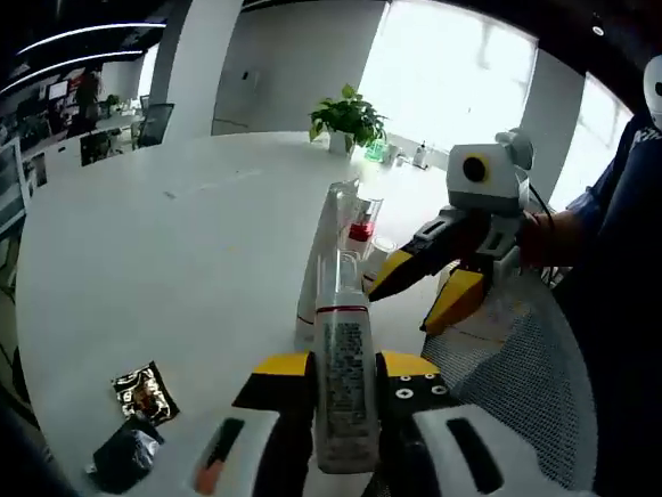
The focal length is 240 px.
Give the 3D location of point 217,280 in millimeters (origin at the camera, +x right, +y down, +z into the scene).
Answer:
(-159, 45, 307)

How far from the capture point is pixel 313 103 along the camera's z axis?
254.7 centimetres

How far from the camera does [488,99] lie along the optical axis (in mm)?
1685

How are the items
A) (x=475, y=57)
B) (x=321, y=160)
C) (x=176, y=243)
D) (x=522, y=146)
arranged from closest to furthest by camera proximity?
1. (x=522, y=146)
2. (x=176, y=243)
3. (x=321, y=160)
4. (x=475, y=57)

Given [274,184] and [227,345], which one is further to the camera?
[274,184]

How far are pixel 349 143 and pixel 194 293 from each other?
1029 mm

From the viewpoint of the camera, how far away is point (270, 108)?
9.209 feet

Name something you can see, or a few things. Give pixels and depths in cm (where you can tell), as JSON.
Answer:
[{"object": "foil wrapper", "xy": [145, 393]}, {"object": "dark scrap", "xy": [124, 455]}, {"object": "potted plant", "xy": [346, 113], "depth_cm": 102.3}, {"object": "slim labelled bottle", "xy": [343, 364], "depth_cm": 9.8}, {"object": "white table", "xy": [170, 255], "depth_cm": 31.7}, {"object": "mesh chair", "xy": [512, 369]}]

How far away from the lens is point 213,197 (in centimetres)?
50.2

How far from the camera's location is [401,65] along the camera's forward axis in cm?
192.7

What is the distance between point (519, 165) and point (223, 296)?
0.359 m

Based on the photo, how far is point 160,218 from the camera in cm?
38.8

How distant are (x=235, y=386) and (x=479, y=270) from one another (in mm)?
238

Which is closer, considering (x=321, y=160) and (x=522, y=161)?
(x=522, y=161)

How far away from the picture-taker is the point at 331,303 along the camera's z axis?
0.117 meters

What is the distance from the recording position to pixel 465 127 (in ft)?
6.349

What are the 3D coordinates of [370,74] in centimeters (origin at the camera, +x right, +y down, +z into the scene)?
(41.1, -191.2, 211.8)

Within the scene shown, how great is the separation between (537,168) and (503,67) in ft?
3.692
